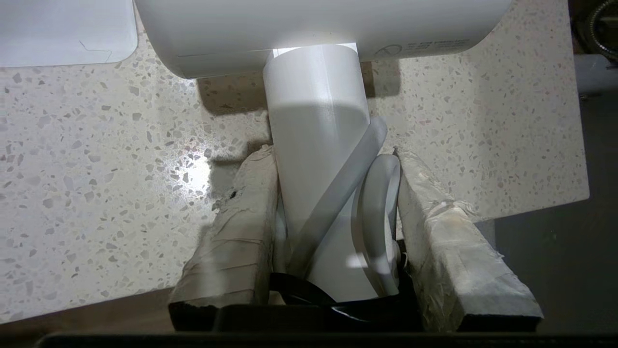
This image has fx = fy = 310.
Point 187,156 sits 17.8cm from the camera.
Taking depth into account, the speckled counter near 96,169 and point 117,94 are 4.3cm apart.
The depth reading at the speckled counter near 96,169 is 16.7cm.
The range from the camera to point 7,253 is 15.9cm.
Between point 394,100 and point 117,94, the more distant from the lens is point 394,100.
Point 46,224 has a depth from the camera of 16.2cm.
